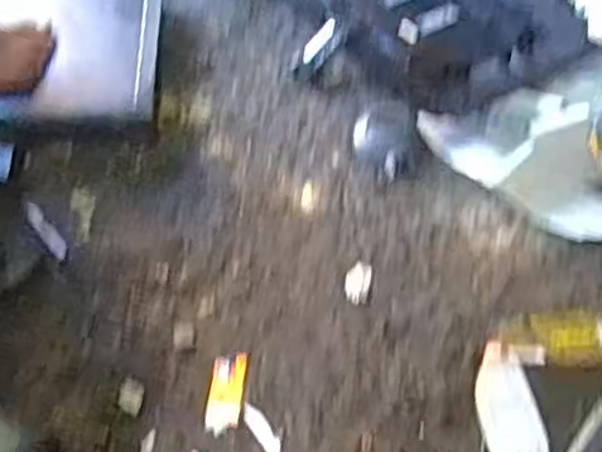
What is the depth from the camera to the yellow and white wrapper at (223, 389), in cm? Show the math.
Edge pixels: (233, 354), (219, 434)
Physical span across the view ≈ 8.2 cm
Apparent span = √((233 − 219)² + (434 − 354)²) = 81 px
Focal length ≈ 850 px
Depth = focal length × physical span ÷ apparent span = 850 × 8.2 ÷ 81 = 86.0 cm
